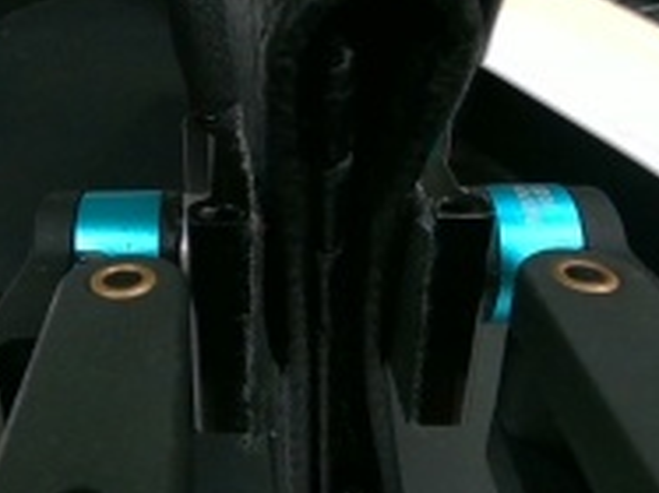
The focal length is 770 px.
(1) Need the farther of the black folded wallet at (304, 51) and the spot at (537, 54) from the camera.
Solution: spot at (537, 54)
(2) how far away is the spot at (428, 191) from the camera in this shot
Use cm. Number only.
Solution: 9.1
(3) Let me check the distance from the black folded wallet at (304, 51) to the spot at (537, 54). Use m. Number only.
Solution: 0.263
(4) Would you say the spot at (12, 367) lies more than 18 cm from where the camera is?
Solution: no
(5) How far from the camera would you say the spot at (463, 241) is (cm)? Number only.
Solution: 8.8
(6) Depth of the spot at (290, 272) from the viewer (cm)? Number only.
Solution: 8.7
